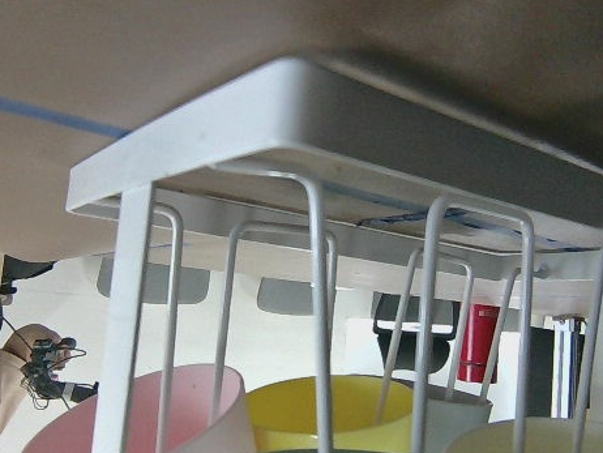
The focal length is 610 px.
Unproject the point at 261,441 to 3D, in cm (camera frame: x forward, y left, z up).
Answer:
(22.1, 1.5, -8.0)

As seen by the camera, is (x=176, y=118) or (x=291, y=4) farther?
(x=176, y=118)

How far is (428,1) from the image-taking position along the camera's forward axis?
0.267ft

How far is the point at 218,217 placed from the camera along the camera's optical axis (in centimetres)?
23.3

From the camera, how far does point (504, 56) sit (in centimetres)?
9.5

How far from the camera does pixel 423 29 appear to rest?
0.291 ft

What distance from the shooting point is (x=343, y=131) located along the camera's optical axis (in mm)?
102

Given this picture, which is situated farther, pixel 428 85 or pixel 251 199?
pixel 251 199

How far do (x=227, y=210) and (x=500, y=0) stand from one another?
0.546ft

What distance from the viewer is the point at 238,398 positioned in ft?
0.653

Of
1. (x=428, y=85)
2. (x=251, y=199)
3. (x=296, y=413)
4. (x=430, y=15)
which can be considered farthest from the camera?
(x=296, y=413)

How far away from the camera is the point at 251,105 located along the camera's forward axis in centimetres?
10.4

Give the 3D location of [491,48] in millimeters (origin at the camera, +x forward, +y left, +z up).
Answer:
(93, -29, 27)

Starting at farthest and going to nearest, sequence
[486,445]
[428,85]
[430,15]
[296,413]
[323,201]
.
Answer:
[296,413] → [486,445] → [323,201] → [428,85] → [430,15]

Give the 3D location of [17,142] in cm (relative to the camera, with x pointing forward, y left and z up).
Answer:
(17.4, 8.0, 2.3)

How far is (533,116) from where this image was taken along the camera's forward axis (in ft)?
0.394

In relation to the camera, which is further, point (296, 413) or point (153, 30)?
point (296, 413)

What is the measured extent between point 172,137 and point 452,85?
58 millimetres

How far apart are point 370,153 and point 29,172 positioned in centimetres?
15.1

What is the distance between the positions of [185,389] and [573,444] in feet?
0.472

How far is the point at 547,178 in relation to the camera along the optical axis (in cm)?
13.7

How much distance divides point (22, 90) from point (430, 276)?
10.2 centimetres

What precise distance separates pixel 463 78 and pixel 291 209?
144mm
